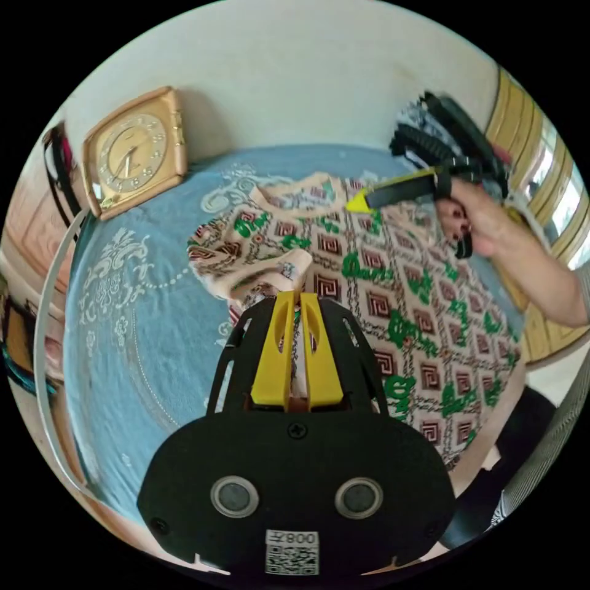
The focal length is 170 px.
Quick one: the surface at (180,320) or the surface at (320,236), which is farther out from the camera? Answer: The surface at (320,236).
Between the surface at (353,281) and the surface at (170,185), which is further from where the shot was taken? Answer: The surface at (170,185).
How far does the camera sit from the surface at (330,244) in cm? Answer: About 29.0 cm.
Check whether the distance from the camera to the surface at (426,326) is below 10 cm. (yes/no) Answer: No.
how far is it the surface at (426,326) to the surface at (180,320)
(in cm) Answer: About 38.3 cm.
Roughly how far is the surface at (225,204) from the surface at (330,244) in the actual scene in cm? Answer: About 24.8 cm.
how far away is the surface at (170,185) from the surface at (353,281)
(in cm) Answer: About 55.5 cm.
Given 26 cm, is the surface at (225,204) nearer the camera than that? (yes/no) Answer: No.
